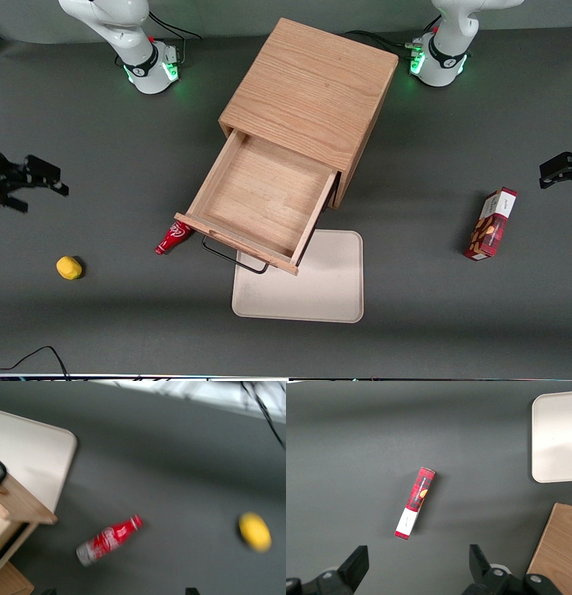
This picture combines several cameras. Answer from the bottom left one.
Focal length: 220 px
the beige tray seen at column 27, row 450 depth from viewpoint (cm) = 62.5
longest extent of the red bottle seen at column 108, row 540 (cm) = 19.9
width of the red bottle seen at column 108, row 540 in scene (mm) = 57
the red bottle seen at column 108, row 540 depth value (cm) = 55.0
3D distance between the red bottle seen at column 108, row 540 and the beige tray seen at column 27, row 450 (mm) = 360
